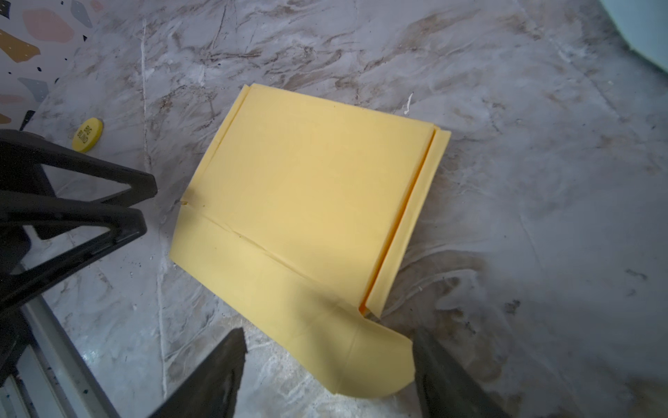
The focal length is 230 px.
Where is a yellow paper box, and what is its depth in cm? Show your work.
Location: (302, 201)
Endpoints: (284, 346), (338, 103)
Size in pixels = sqrt((338 - 284)^2 + (346 - 103)^2) = 249 px
Physical size ≈ 13.9 cm
Depth = focal length * physical size / size in pixels = 230 * 13.9 / 249 = 12.8 cm
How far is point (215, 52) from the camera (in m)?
0.291
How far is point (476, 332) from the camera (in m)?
0.131
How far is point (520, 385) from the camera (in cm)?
11.9
